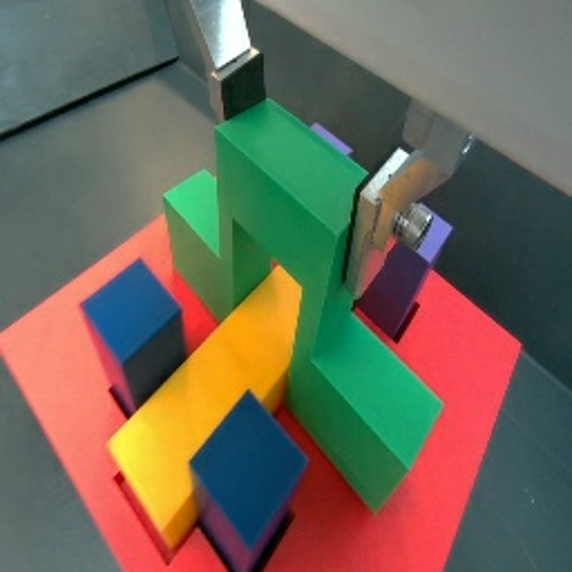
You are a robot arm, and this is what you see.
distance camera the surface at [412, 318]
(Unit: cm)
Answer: ~24.3 centimeters
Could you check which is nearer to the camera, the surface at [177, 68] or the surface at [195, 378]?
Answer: The surface at [195, 378]
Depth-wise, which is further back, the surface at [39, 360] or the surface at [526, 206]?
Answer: The surface at [526, 206]
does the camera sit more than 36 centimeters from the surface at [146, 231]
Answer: Nope
